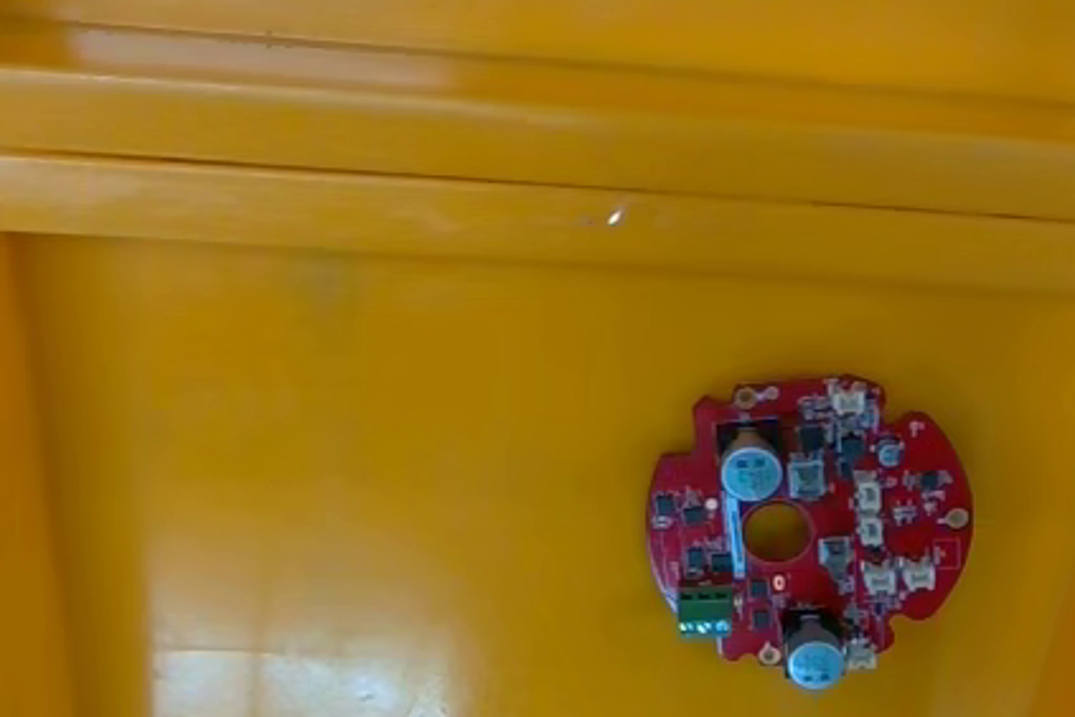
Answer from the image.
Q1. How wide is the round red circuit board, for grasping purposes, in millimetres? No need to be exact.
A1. Around 89 millimeters.

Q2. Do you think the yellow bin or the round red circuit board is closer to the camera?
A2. The yellow bin.

